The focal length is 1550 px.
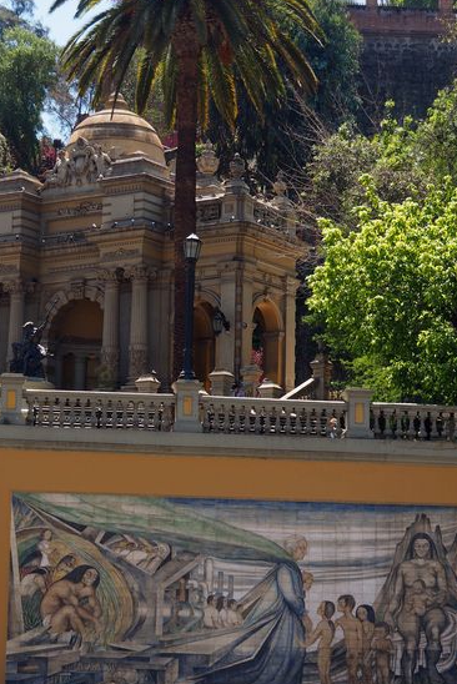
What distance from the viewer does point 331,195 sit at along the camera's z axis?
49883 millimetres

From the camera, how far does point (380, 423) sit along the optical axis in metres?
29.1

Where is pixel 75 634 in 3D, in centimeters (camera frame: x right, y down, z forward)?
(-269, 516, 2726)

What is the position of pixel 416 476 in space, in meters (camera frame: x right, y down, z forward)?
(3.45, 2.46, 28.47)

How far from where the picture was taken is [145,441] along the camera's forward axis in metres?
27.6

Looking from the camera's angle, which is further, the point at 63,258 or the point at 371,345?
the point at 63,258

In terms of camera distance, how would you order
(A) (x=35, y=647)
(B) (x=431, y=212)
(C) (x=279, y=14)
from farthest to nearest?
(C) (x=279, y=14) > (B) (x=431, y=212) > (A) (x=35, y=647)

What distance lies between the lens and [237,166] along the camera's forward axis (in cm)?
4077

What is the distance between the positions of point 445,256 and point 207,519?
7.27m

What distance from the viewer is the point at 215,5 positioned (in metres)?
34.6

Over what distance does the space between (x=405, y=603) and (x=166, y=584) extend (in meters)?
4.35

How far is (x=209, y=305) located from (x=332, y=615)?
584 inches

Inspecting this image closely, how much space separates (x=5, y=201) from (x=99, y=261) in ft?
11.9

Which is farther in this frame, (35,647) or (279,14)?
(279,14)

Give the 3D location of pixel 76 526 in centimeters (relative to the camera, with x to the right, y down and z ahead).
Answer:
(-269, 327, 2747)

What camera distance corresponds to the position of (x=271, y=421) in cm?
2945

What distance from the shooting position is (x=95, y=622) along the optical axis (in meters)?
27.3

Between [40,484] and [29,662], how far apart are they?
10.1 ft

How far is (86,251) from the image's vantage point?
42.8 meters

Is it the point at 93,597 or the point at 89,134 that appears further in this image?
the point at 89,134

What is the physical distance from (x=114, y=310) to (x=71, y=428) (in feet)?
46.0

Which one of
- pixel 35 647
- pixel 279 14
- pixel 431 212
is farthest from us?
pixel 279 14

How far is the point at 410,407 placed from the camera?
28751mm
